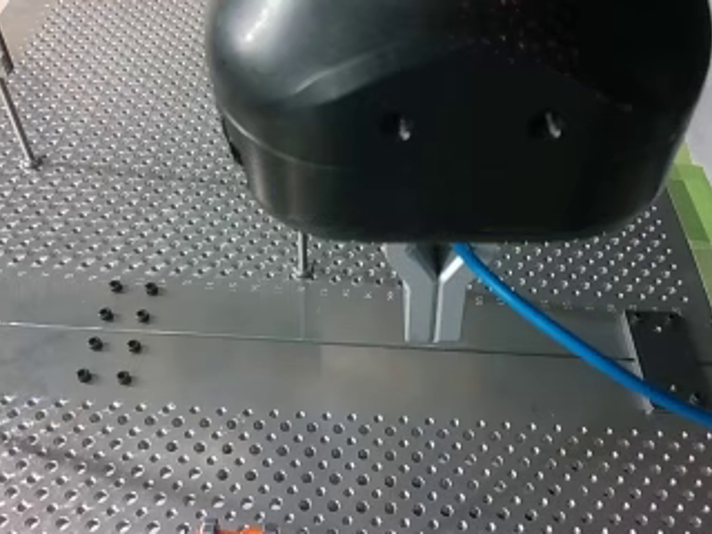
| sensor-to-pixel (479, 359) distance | 0.56 meters |
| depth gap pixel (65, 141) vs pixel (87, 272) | 0.12 meters |
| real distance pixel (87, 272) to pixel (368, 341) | 0.25 meters |
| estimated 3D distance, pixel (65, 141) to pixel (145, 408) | 0.34 meters |
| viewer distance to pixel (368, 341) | 0.57 meters |
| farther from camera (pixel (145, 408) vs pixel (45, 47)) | Pixel (45, 47) |
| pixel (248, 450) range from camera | 0.50 meters |
